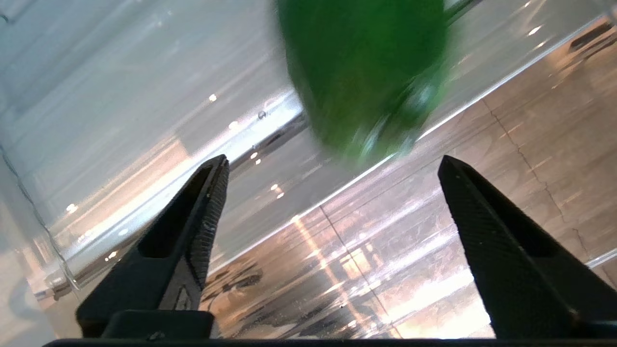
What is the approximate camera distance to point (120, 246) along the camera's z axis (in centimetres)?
22.8

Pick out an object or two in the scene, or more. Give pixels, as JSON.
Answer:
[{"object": "pepper", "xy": [366, 68]}]

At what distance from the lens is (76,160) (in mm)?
225

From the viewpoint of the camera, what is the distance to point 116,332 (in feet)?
0.181

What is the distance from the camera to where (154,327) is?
0.185 feet

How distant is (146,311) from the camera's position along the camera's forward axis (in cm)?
5.9

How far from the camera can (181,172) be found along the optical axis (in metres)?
0.223
